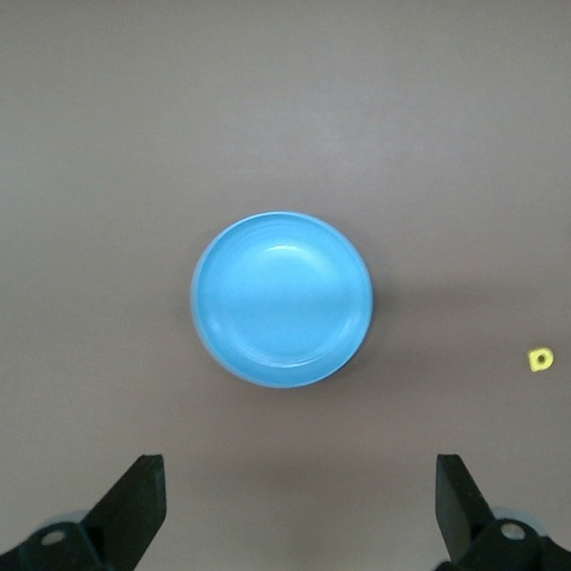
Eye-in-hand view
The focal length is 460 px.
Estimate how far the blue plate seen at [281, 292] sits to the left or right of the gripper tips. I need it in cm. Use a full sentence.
The lateral shift required before the jaws line up with the blue plate is 4.7 cm to the left.
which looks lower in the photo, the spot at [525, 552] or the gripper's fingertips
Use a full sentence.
The spot at [525, 552] is lower in the photo.
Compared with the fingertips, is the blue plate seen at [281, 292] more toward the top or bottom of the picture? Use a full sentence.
The blue plate seen at [281, 292] is nearer the top of the picture than the fingertips.
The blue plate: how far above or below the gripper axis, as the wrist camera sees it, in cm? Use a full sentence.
In the eye-in-hand camera, the up/down gap between the gripper's aim and the blue plate is 2.9 cm up.
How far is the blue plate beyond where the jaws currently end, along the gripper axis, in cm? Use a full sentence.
Along the tool axis, the blue plate sits beyond the tool tip by 36.5 cm.
